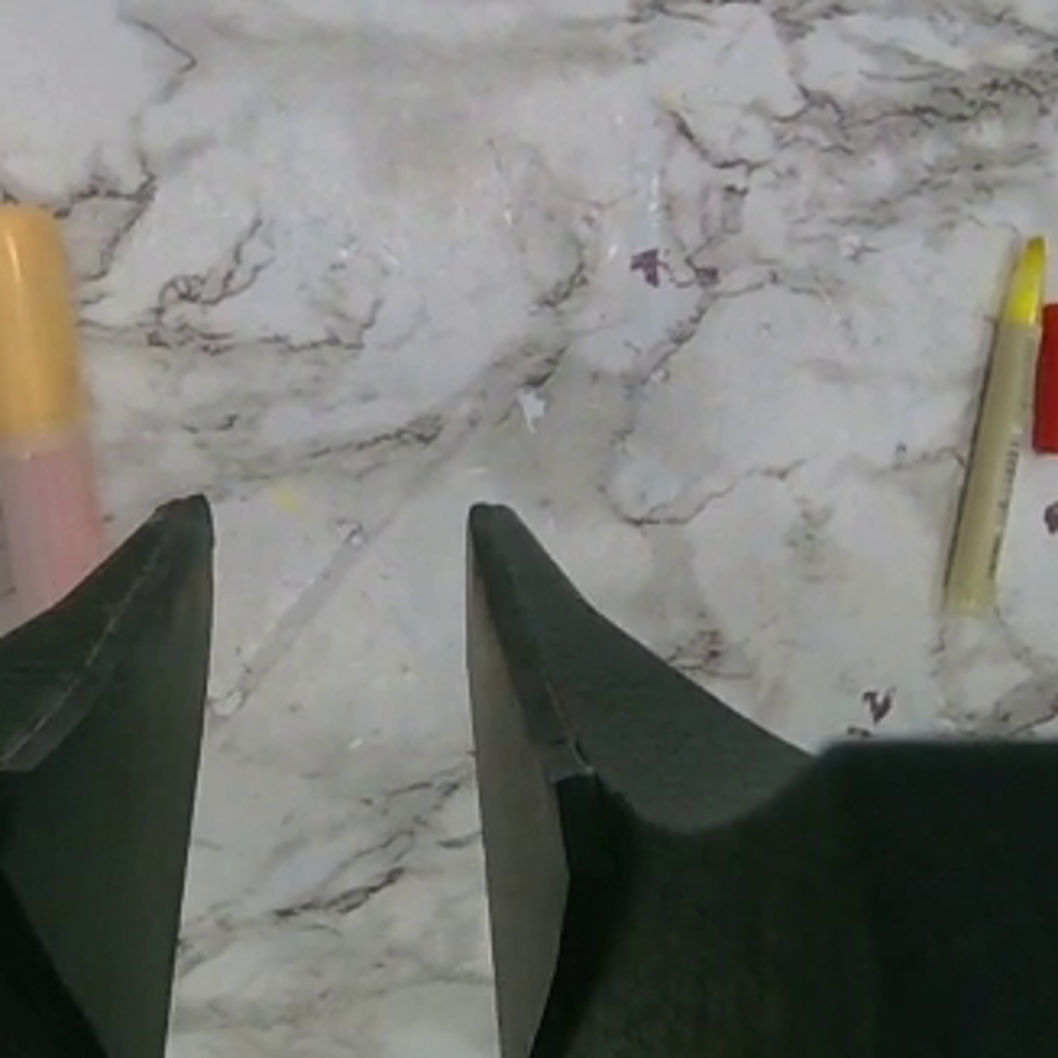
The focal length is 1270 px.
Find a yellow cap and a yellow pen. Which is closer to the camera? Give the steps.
Yellow cap: at (11, 276), depth ≈ 23.1 cm
Yellow pen: at (1004, 412), depth ≈ 34.2 cm
Depths: 23.1 < 34.2
Closer: yellow cap
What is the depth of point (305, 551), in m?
0.28
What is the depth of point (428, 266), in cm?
28.4
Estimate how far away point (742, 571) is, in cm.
31.8
